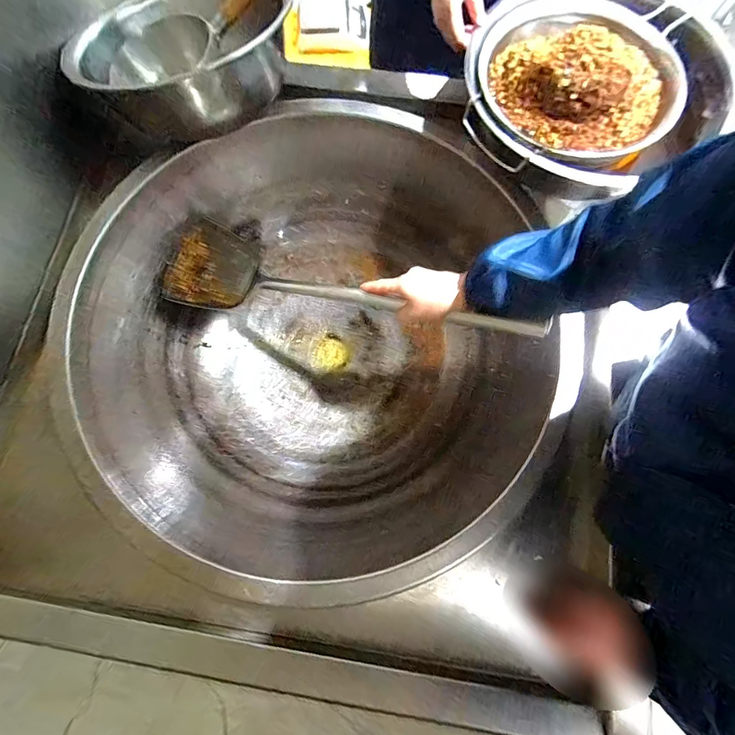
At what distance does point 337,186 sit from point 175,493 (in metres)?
0.62

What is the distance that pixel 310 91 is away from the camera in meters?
0.68

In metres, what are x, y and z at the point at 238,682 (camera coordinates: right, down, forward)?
(-0.160, 0.392, 0.452)

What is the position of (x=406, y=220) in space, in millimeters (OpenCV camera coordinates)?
(78, -297, 737)

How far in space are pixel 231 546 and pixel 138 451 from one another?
0.680ft

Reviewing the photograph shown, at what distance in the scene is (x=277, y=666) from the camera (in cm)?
48.8

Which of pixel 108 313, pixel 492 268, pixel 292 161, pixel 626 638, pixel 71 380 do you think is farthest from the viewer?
pixel 292 161

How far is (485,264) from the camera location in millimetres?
415

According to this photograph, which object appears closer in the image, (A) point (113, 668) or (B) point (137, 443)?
(A) point (113, 668)

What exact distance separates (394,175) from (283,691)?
826mm

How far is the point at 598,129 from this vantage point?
1.616 feet

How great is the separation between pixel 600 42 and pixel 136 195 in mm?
718

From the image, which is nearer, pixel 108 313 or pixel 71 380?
pixel 71 380

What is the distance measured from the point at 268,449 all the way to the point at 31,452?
0.37 meters

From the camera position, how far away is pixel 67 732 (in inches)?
13.47

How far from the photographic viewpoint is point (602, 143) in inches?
19.61

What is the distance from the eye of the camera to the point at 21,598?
1.626 feet

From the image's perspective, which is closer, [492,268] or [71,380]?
[492,268]

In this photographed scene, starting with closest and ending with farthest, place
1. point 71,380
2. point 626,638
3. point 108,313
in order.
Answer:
point 626,638 → point 71,380 → point 108,313

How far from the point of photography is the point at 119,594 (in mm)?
510

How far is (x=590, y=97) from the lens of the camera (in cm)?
46.4

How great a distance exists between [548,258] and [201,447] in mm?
596

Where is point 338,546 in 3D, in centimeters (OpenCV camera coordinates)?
(-4.2, 26.2, 53.1)
